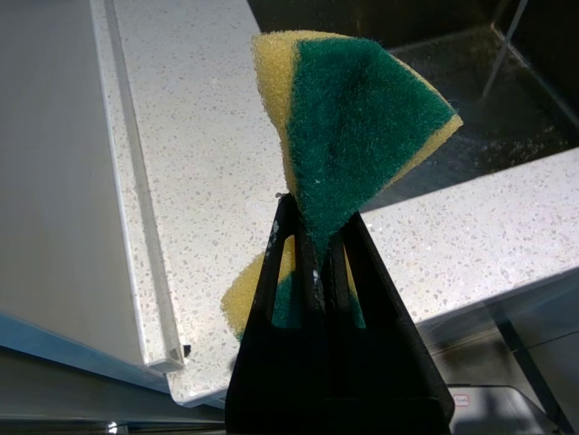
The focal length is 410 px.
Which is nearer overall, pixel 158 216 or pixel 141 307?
pixel 141 307

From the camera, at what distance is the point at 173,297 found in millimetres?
318

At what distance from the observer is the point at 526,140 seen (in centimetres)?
65.8

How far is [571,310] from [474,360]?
0.294 metres

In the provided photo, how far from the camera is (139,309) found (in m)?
0.267

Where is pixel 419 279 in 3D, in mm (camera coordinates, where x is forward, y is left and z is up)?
(324, -103, -50)

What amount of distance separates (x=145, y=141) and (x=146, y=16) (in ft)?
0.595

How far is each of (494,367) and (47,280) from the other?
3.666 ft

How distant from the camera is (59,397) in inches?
8.09

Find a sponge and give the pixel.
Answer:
(353, 128)

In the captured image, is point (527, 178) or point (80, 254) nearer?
point (80, 254)

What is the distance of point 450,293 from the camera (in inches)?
12.55

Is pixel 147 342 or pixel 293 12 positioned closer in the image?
pixel 147 342

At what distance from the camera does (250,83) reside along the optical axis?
42.5 cm

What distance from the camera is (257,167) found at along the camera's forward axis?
37.8cm

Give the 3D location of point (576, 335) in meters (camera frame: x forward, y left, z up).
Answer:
(0.841, -0.591, -0.244)

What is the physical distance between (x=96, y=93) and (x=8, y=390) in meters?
0.240

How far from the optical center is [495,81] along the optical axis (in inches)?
28.12
